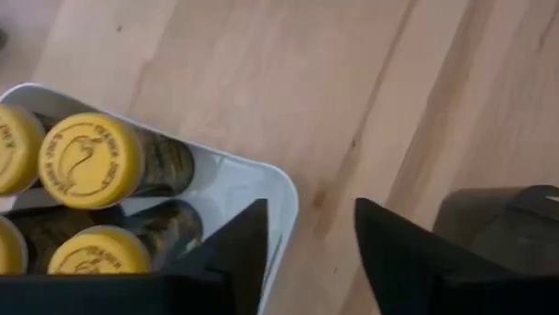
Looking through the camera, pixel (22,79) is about 26.4 cm away.
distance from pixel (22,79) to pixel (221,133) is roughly 18.3 cm
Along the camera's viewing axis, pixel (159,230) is 18.4 cm out.
